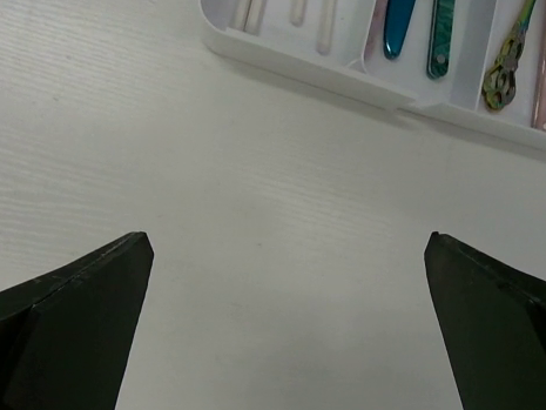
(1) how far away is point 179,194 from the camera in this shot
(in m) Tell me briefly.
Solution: The estimated depth of point 179,194 from the camera is 0.282 meters.
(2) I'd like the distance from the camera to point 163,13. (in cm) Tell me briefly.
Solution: Point 163,13 is at a depth of 27.6 centimeters.
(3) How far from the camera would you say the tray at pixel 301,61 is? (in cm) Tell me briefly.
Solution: Relative to the camera, the tray at pixel 301,61 sits at a depth of 25.5 centimeters.
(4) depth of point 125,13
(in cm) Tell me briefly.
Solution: The camera sees point 125,13 at a depth of 27.2 centimeters.
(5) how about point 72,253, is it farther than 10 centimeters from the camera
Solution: yes
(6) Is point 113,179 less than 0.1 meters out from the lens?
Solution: no
